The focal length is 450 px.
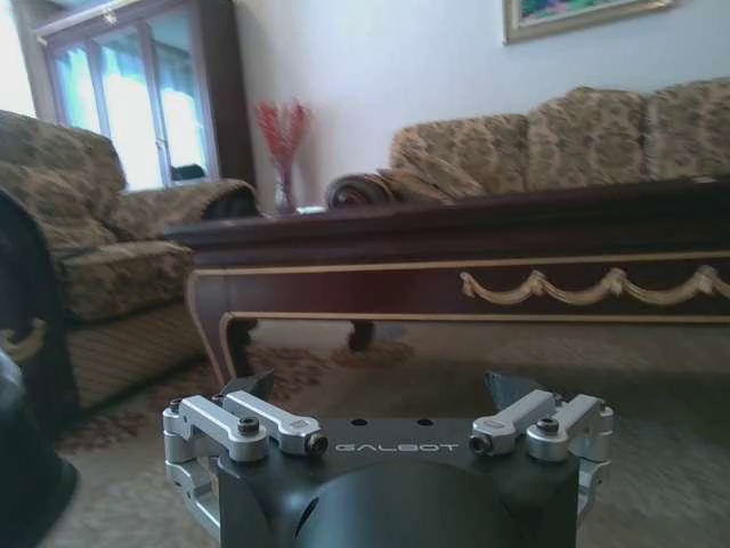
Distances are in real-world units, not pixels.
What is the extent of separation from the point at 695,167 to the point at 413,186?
3.994 ft

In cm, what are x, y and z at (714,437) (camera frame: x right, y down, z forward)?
(69.7, 31.7, 86.5)

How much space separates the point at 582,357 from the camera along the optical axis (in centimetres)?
135.5

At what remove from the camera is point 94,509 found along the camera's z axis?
80.9 cm

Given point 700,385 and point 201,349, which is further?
point 201,349

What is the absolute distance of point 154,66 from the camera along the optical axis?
2.901 m

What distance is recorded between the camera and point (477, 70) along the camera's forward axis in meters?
2.513

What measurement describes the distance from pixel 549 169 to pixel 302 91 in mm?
1678

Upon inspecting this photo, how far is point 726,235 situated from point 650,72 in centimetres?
214.3

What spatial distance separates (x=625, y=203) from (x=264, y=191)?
2825 millimetres

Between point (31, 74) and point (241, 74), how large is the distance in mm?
1620

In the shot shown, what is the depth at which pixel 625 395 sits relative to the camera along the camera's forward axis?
107.8cm

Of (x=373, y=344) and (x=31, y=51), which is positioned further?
(x=31, y=51)

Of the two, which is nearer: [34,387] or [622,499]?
[622,499]

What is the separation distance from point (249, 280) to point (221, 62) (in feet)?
8.314

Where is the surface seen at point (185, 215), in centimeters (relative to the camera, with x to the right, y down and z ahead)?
(-61.8, -21.8, 157.0)

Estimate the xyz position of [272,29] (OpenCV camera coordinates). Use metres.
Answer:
(-0.590, -1.660, 2.958)

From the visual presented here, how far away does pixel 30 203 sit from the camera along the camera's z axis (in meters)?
1.432

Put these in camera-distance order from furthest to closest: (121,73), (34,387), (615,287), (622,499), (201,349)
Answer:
(121,73)
(201,349)
(34,387)
(622,499)
(615,287)

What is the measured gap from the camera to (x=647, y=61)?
2.199 meters

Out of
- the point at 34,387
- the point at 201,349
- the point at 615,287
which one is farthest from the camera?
the point at 201,349

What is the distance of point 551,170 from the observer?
2163mm

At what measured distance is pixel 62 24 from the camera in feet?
10.162
